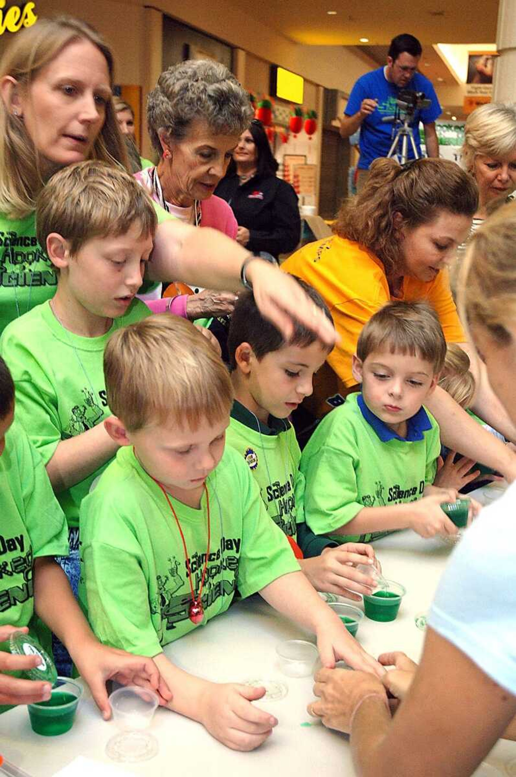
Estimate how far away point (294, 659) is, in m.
1.457
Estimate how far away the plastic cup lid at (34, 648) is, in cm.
130.1
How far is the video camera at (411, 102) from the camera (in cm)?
611.7
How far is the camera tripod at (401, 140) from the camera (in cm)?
617.2
